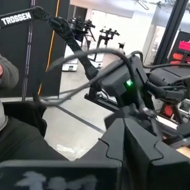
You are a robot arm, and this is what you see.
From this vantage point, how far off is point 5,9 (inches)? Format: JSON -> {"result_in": 68.8}
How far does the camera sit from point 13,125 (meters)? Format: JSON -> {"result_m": 0.740}
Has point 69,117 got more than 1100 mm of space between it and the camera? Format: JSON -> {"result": true}
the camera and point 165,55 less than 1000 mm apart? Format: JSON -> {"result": true}
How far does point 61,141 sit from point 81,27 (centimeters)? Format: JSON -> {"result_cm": 268.0}
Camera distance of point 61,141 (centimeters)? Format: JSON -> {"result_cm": 167.9}
